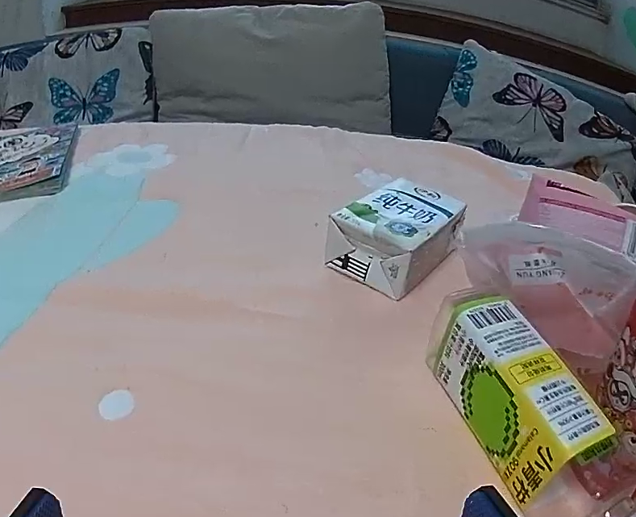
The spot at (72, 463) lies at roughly 205mm from the camera.
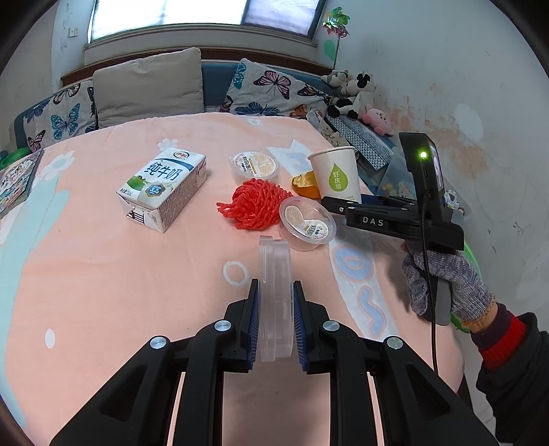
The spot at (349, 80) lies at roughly 1036mm from the camera.
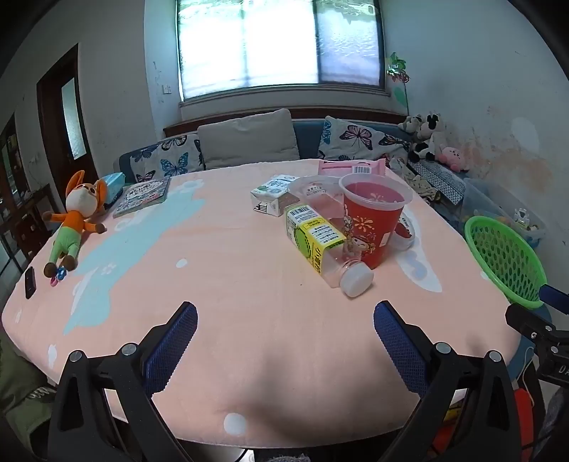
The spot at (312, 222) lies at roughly 291mm from the camera.
